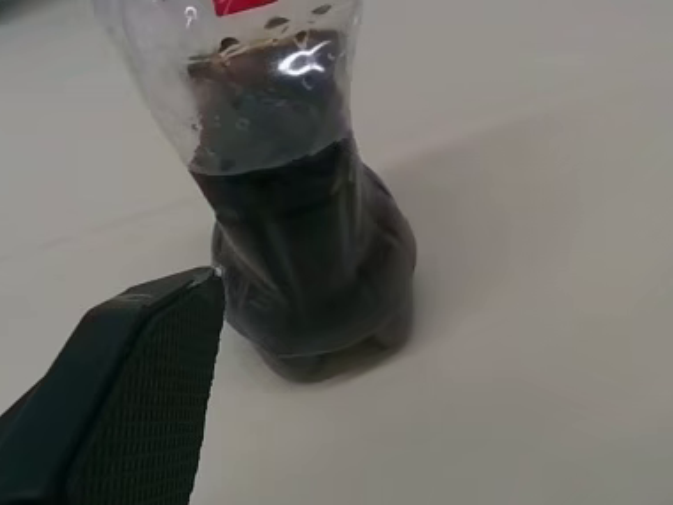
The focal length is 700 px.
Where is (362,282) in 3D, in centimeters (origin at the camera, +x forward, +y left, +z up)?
(19.7, -0.7, -0.8)

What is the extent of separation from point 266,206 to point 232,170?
0.012 metres

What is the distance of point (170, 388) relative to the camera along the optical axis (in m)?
0.083

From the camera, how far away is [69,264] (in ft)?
0.890

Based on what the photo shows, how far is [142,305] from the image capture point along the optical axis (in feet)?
0.262

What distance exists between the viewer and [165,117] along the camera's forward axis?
159mm

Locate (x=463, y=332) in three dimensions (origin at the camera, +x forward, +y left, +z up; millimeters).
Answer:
(202, -37, -23)

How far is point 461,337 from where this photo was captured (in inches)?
7.90

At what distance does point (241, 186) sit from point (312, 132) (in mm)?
21

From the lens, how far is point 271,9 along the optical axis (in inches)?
5.62

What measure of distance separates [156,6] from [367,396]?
0.362 ft

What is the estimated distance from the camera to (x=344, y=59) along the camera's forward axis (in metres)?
0.158

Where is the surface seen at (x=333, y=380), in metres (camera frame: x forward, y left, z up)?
(0.199, 0.000, -0.036)

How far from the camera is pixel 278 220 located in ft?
0.562

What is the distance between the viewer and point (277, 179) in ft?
0.538
